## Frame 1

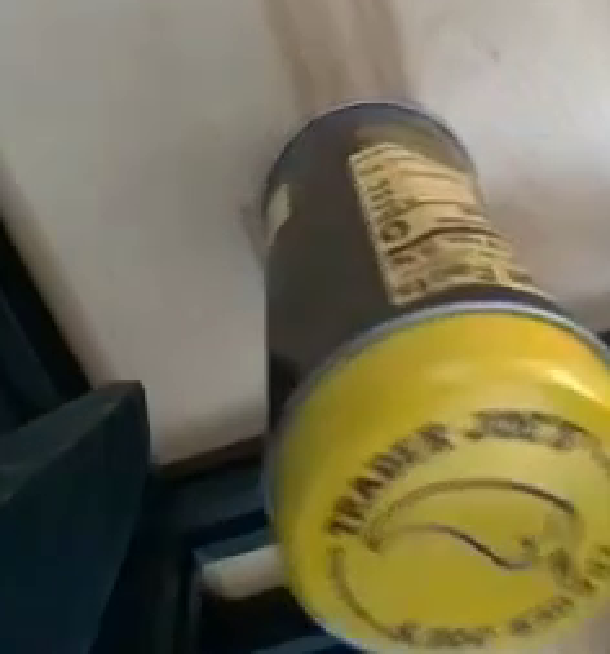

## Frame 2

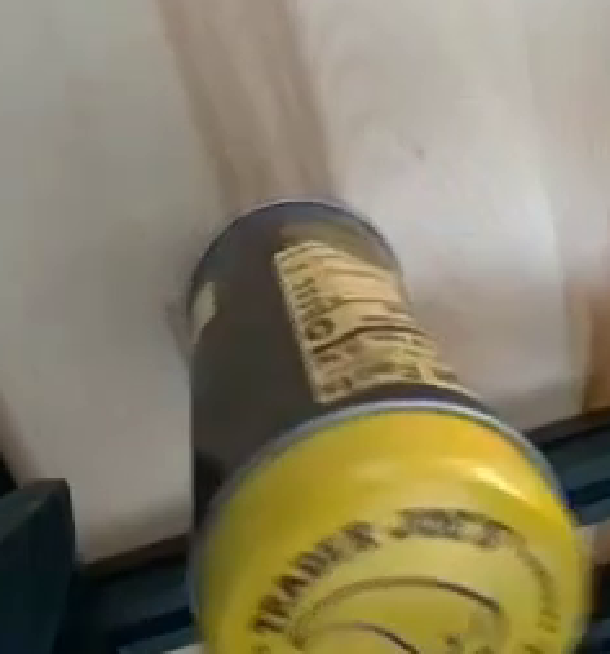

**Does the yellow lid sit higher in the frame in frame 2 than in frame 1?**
no

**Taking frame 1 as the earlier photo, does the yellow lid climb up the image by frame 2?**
no

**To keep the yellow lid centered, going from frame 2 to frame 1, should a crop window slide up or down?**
up

